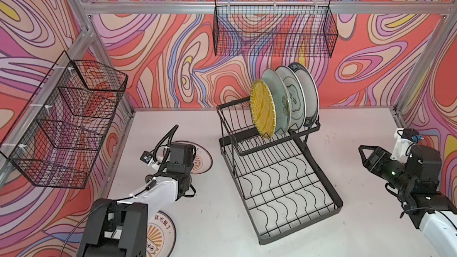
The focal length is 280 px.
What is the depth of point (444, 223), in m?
0.534
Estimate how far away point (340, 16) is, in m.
0.972
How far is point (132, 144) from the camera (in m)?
1.122
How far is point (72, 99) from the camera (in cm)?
78.0
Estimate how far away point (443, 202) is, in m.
0.583
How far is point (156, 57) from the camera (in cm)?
107.5
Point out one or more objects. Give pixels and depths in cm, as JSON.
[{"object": "yellow green woven bamboo tray", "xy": [261, 106], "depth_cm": 86.7}, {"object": "pale green flower plate", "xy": [275, 84], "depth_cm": 82.5}, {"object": "black metal dish rack", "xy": [292, 189], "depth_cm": 96.5}, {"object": "white plate with clover emblem", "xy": [298, 114], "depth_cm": 84.8}]
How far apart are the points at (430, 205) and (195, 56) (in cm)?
88.3
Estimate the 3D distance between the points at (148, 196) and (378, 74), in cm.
99.8
